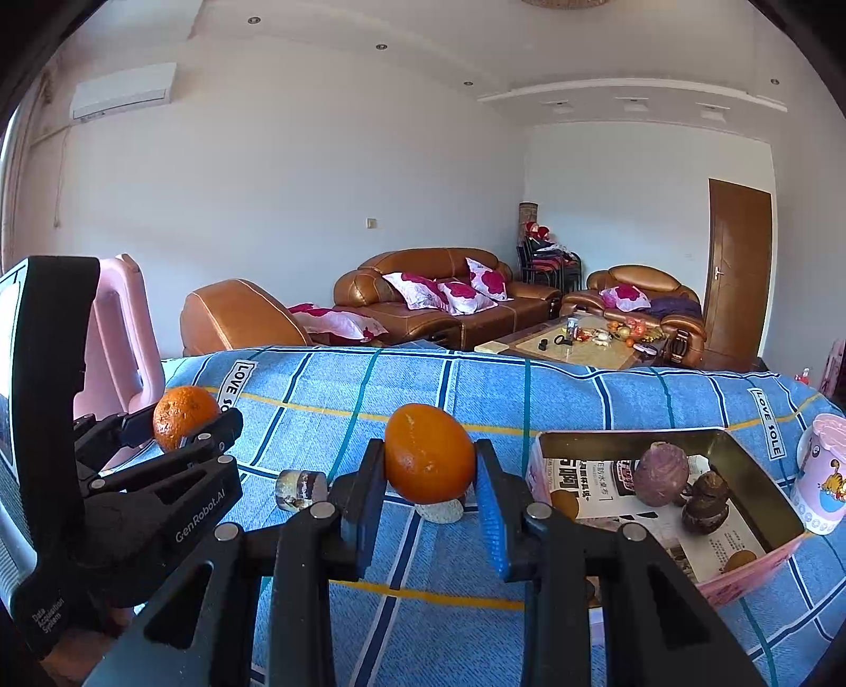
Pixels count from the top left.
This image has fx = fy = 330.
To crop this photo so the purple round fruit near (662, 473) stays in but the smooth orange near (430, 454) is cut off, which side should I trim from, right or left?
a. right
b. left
b
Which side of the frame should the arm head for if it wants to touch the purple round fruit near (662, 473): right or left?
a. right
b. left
a
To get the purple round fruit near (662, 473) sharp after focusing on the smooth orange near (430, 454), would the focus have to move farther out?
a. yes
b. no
a
